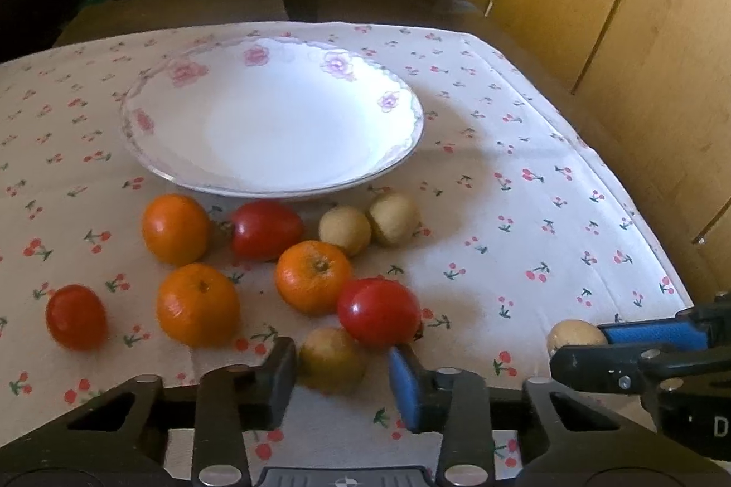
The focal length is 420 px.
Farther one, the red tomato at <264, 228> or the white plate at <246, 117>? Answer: the white plate
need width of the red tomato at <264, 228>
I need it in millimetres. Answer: 33 millimetres
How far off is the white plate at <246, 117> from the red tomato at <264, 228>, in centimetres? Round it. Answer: 11 centimetres
